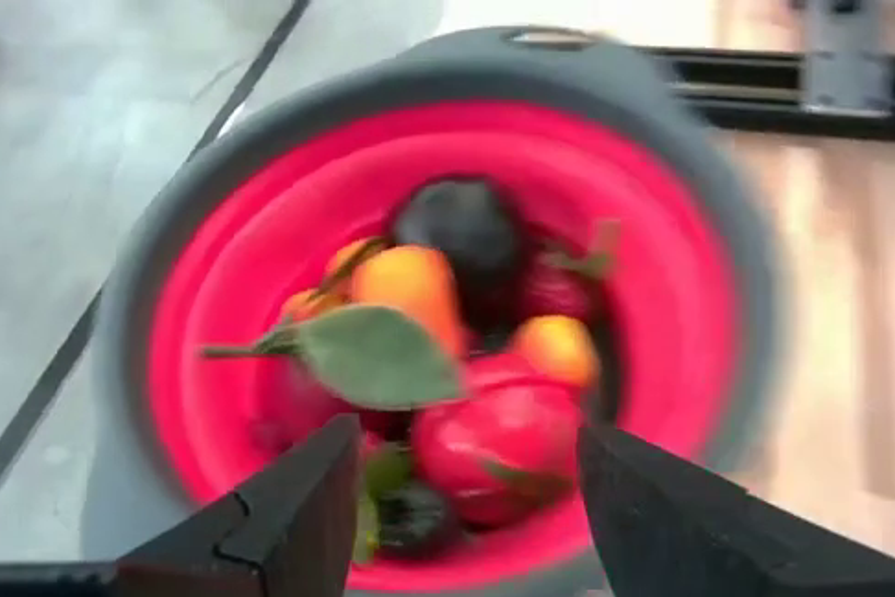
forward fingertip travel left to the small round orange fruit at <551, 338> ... 9.4 centimetres
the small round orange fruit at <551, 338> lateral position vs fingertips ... 3.6 centimetres to the right
